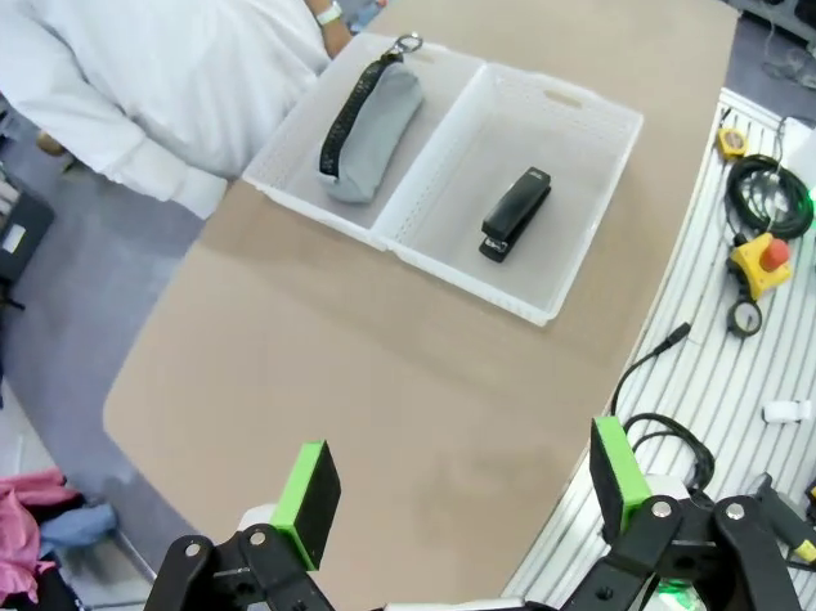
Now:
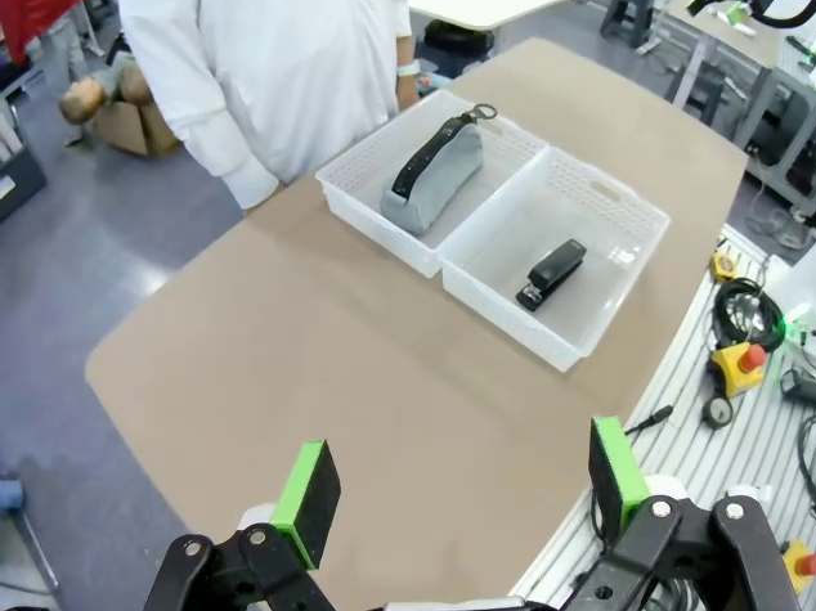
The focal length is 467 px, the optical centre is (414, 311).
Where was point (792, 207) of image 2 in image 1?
[808, 45]
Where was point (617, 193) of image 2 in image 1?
[575, 99]
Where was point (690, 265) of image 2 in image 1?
[680, 163]
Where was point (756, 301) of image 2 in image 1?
[775, 177]
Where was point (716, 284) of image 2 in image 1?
[726, 165]
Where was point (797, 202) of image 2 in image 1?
[812, 39]
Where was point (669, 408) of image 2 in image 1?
[687, 326]
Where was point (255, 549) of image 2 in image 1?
on the gripper
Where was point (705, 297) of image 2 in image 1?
[716, 183]
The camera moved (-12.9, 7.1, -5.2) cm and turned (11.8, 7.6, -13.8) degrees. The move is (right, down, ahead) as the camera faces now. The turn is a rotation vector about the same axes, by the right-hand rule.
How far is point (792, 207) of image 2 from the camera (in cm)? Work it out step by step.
Match in image 1: (808, 45)
Lens distortion: too large to triangulate
Depth ≈ 203.1 cm
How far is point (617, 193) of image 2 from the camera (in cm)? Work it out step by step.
Match in image 1: (575, 99)
Lens distortion: too large to triangulate
Depth ≈ 63.6 cm
